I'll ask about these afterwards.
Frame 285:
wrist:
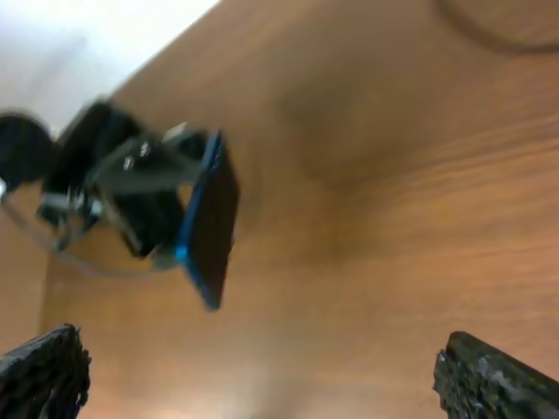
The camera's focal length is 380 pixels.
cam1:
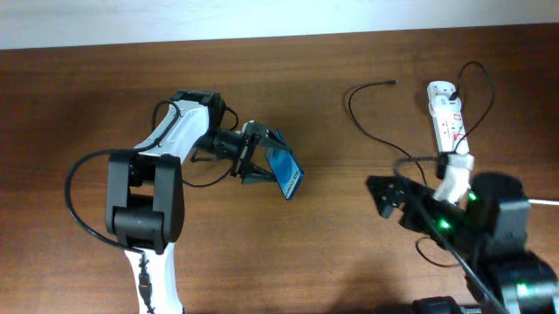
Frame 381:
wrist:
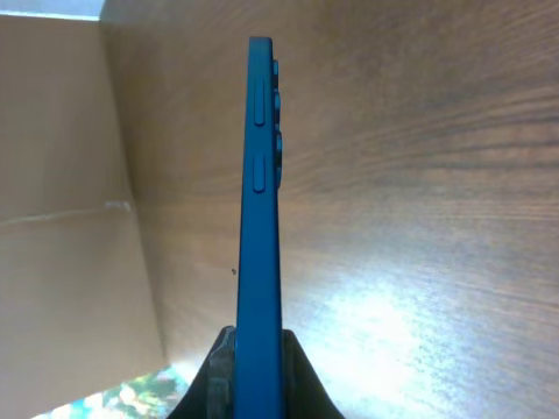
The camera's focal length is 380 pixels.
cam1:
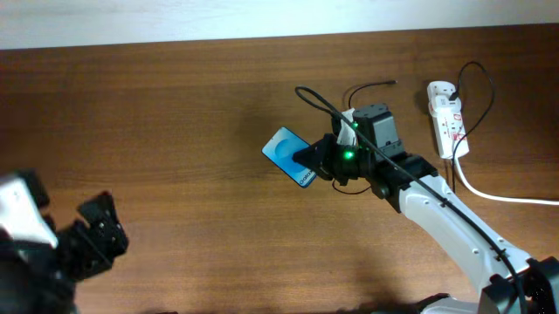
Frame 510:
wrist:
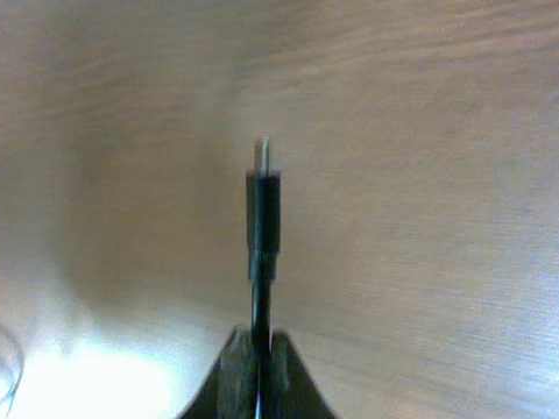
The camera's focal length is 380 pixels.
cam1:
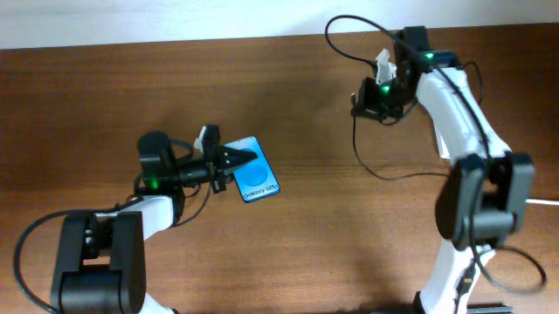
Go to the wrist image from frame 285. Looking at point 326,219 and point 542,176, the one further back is point 326,219.
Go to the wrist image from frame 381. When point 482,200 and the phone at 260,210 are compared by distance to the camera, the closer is the phone at 260,210.
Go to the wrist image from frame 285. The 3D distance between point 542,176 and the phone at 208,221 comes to 257 mm.
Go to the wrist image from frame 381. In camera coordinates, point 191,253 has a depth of 613 mm.
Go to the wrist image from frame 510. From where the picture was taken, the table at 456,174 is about 174 mm away.
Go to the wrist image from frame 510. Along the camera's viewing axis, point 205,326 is 280 mm out.
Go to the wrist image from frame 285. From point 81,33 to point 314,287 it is 664 mm.
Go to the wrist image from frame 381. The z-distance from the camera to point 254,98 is 126 mm.
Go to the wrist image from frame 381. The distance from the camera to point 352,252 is 305 mm.
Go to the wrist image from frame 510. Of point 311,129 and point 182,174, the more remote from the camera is point 182,174.
